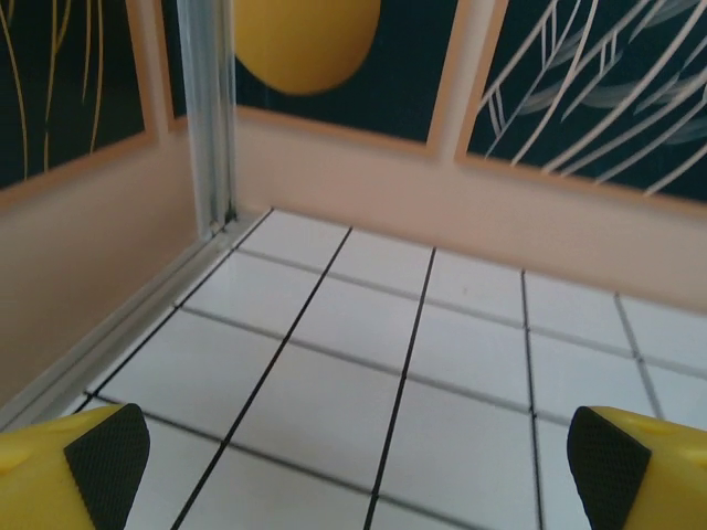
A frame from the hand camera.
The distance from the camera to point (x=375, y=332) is 38 cm.
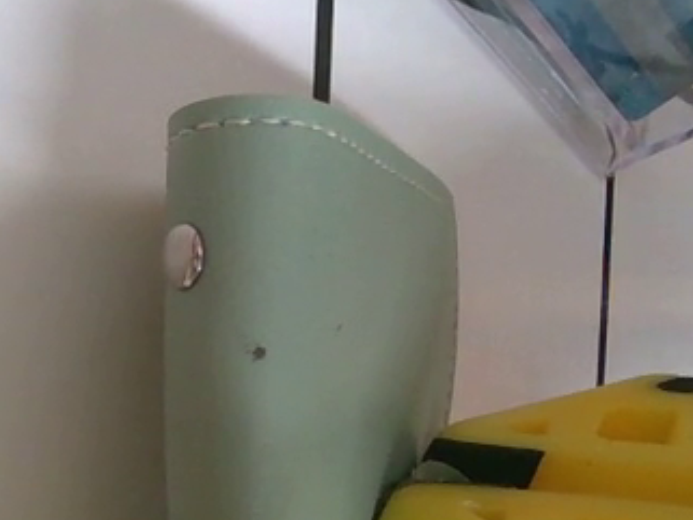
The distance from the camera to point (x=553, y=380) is 19 cm.
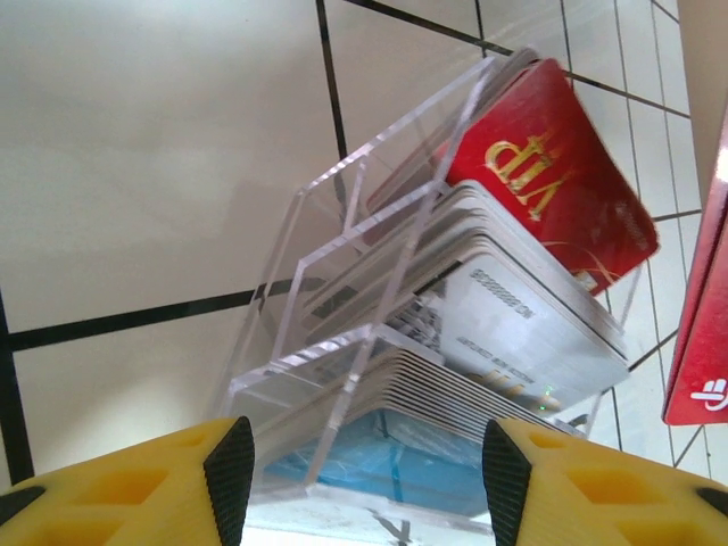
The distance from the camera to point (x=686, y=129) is 46 cm.
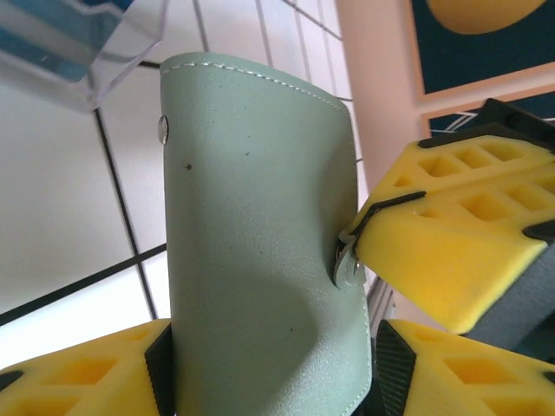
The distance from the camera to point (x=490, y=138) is 11 cm.
